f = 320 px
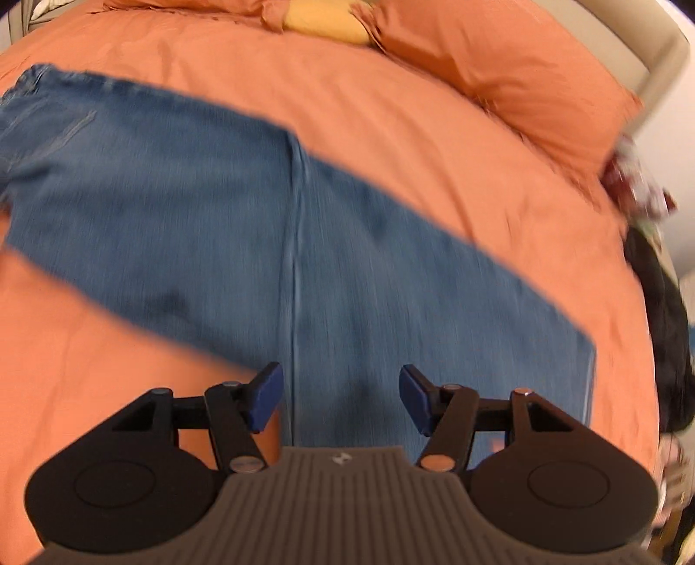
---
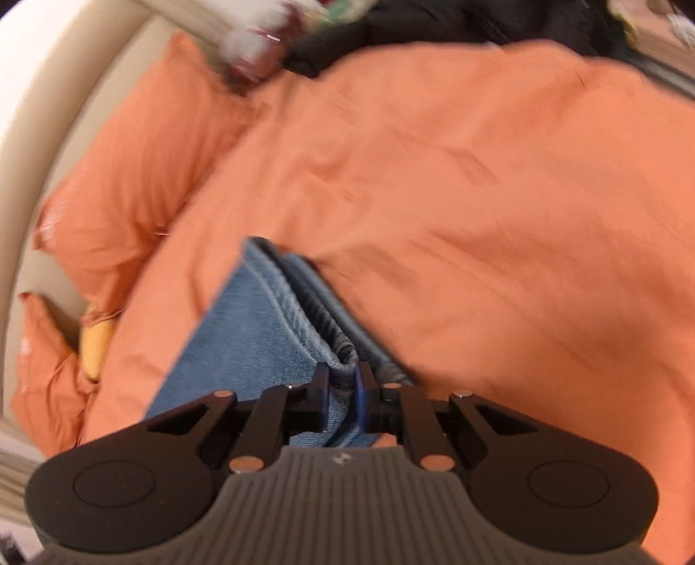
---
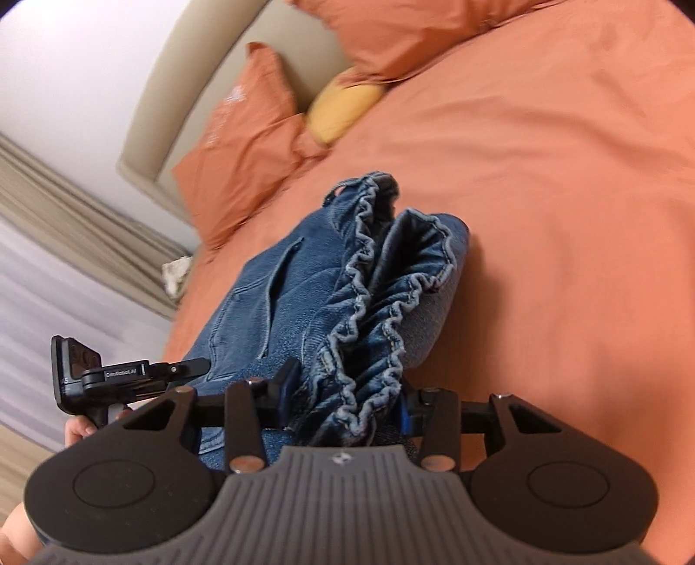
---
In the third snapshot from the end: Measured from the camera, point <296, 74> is 411 mm away.
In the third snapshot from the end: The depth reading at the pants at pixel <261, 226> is 281 mm.
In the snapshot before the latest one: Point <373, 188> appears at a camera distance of 238 mm.
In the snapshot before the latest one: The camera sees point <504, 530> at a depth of 37 mm.
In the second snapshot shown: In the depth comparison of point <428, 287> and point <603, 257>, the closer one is point <603, 257>.
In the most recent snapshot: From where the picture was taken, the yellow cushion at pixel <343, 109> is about 646 mm away.
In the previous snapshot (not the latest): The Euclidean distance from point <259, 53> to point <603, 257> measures 628 mm.
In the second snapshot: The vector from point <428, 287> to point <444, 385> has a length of 56 mm.
